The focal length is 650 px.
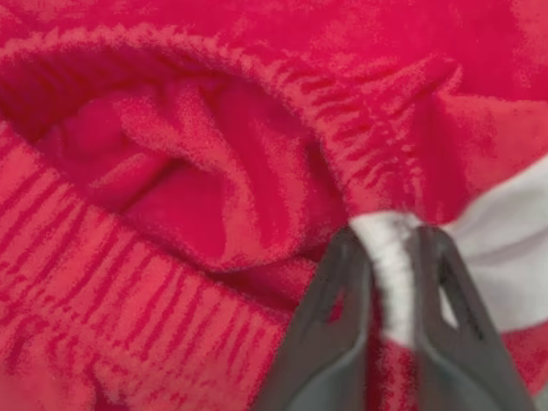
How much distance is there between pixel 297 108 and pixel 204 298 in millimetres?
31

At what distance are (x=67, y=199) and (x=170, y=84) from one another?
0.024 meters

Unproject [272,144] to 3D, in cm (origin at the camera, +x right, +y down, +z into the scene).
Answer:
(0.0, -1.0, 10.4)

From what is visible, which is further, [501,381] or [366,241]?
[366,241]

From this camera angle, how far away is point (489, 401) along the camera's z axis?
0.215 ft

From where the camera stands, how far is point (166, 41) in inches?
3.91

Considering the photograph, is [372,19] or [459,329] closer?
[459,329]

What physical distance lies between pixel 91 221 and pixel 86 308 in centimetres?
1.3

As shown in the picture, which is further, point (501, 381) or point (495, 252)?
point (495, 252)

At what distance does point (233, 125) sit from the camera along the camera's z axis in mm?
106

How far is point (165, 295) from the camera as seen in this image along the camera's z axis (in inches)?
3.89

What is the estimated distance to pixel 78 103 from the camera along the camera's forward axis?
4.30 inches

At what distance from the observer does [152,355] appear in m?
0.098

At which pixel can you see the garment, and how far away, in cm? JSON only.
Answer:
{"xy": [57, 21], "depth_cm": 11.1}

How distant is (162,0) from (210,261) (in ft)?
0.144

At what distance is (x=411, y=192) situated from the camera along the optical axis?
9.8cm

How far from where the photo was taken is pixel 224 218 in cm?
10.5

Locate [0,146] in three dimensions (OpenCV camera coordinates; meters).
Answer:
(-0.039, -0.009, 0.100)
